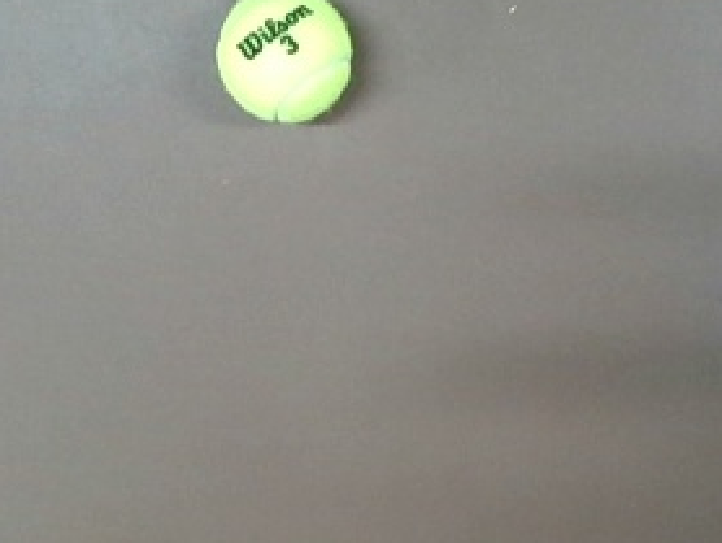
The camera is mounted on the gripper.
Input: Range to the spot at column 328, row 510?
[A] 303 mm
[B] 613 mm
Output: B
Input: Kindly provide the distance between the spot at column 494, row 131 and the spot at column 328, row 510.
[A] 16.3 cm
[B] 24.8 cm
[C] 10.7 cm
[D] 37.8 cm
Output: B
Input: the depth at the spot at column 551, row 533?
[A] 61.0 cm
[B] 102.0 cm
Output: A
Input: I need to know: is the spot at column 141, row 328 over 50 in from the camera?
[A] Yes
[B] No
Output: B
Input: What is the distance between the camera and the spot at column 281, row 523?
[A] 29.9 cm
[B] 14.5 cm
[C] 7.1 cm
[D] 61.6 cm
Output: D
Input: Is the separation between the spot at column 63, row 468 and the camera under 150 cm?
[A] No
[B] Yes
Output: B
